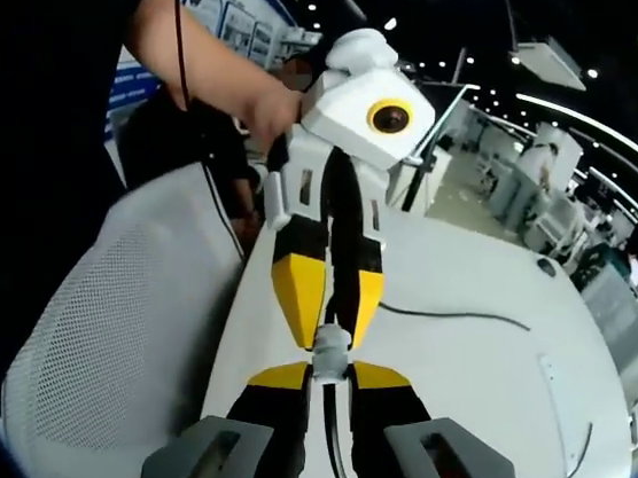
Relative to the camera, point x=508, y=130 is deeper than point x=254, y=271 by 122.9 inches.
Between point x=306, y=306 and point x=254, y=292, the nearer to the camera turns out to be point x=306, y=306.
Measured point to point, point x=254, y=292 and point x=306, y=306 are 9.1 inches apart.
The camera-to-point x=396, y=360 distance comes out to 11.0 inches.
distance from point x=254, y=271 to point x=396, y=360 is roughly 9.5 inches
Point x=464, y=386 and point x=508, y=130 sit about 216.3 inches from each other.
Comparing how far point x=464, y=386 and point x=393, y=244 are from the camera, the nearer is point x=464, y=386.
